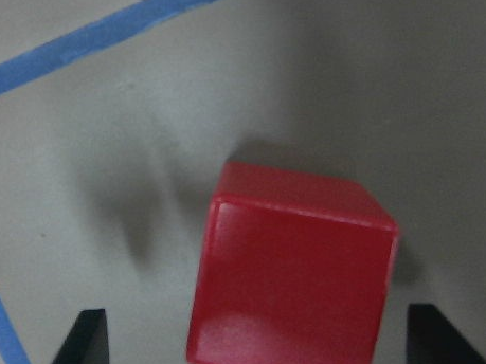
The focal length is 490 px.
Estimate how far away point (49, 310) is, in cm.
18.6
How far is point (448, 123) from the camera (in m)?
0.167
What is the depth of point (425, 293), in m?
0.176
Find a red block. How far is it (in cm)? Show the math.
Location: (301, 244)
Opposite edges: (201, 259), (385, 294)
Apparent size = sqrt((385 - 201)^2 + (294 - 259)^2) = 187 px
Physical size ≈ 4.7 cm
Distance = focal length * physical size / apparent size = 490 * 4.7 / 187 = 12.3 cm
